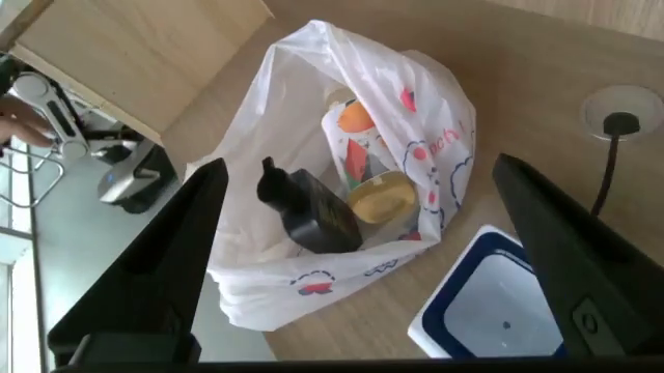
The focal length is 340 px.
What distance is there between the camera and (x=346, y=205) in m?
0.337

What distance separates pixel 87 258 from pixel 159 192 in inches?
24.12

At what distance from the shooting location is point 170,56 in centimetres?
60.5

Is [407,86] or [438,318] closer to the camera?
[438,318]

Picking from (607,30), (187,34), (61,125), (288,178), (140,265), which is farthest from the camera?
(61,125)

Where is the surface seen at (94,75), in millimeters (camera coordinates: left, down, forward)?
(395, -185, 560)

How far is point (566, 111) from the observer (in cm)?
32.3

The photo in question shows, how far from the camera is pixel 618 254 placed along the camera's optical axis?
70 mm

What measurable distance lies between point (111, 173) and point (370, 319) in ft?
5.853

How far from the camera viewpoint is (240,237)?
361mm

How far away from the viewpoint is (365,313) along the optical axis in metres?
0.327

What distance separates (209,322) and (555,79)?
4.585ft

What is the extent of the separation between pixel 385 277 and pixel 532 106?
0.229 meters

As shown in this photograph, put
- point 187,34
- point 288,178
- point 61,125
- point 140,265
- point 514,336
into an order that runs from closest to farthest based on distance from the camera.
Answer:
point 140,265 → point 514,336 → point 288,178 → point 187,34 → point 61,125

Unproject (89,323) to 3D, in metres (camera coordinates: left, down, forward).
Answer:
(0.045, 0.026, 0.062)

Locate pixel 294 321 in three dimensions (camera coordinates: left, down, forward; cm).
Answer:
(4.0, 14.4, 35.8)

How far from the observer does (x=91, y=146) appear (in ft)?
5.550

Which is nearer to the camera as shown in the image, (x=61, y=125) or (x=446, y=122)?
(x=446, y=122)

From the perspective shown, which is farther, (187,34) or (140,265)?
(187,34)

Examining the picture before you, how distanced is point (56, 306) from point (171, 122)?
6.018ft

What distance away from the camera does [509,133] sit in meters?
0.341

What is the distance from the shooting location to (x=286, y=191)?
0.898ft
